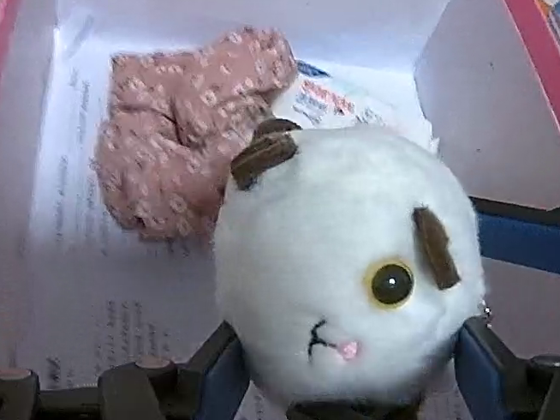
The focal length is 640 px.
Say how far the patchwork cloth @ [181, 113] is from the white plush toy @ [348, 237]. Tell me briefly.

They're about 140 millimeters apart.

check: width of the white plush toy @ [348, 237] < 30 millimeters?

No

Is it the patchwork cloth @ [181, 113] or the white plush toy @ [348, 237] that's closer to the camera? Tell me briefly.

The white plush toy.

